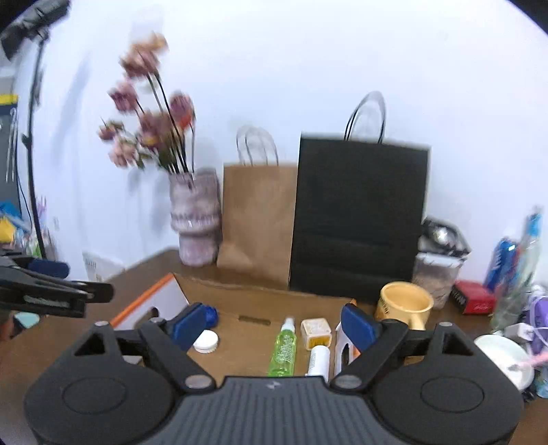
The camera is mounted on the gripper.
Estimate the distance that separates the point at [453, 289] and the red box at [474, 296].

6.2 centimeters

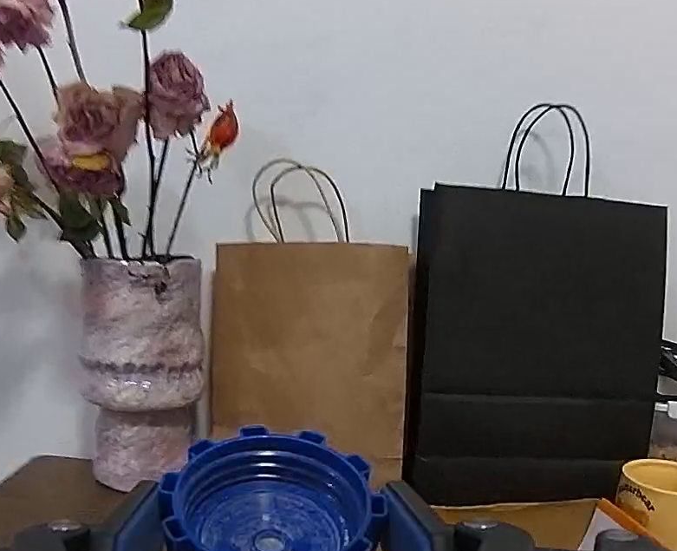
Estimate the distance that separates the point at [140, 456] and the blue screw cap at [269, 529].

52.8 centimeters

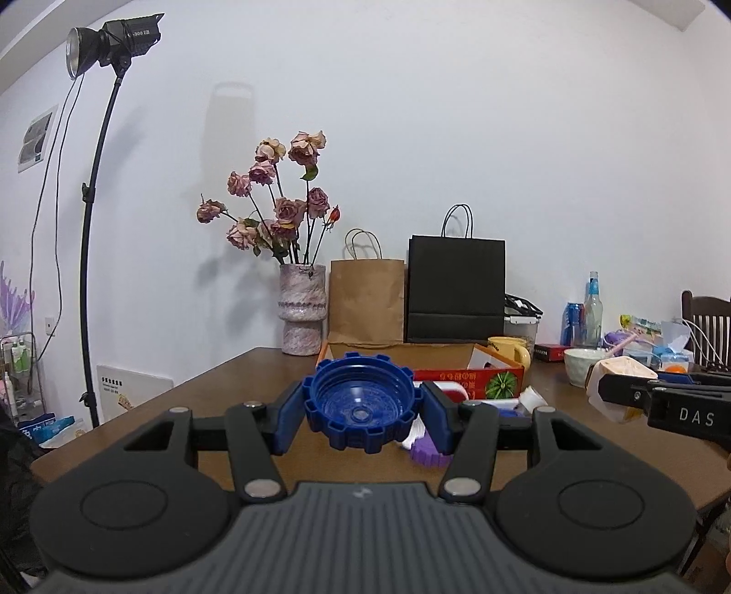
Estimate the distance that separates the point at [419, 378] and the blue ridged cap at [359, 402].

35.9 centimeters

